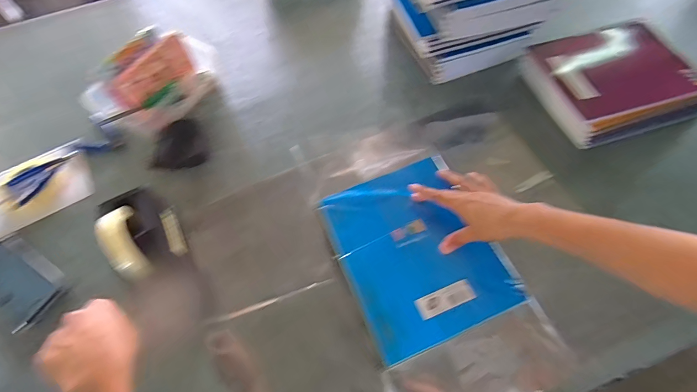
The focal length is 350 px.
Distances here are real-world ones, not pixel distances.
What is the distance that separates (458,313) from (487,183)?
0.620 feet

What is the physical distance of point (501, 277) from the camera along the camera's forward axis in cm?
45.6

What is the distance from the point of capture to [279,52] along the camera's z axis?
2.840 ft

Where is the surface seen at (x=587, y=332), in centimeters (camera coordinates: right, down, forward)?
(34.7, 19.8, 50.2)

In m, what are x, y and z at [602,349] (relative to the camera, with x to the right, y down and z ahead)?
(0.362, 0.218, 0.492)

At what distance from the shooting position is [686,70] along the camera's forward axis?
2.031 feet

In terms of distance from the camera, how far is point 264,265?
0.594 m

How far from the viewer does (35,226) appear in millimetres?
591

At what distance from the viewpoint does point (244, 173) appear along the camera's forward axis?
24.77 inches

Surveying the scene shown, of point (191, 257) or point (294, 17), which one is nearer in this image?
point (191, 257)

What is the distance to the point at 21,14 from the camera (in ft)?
5.901

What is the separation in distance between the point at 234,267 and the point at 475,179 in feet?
1.350

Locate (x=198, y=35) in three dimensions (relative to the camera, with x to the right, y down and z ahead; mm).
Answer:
(-381, -407, 877)

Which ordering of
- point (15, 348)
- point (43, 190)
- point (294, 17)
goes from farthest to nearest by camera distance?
1. point (294, 17)
2. point (43, 190)
3. point (15, 348)

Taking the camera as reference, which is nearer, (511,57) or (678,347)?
(678,347)

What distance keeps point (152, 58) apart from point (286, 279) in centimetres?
47.0

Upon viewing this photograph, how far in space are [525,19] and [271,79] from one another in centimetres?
56.5

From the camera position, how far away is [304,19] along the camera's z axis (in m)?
0.866

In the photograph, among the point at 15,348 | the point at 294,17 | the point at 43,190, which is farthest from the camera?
the point at 294,17

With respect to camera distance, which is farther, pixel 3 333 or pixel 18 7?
pixel 18 7

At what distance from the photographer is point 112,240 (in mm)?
447

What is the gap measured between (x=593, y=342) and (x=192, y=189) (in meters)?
0.677

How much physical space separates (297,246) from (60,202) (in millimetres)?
433
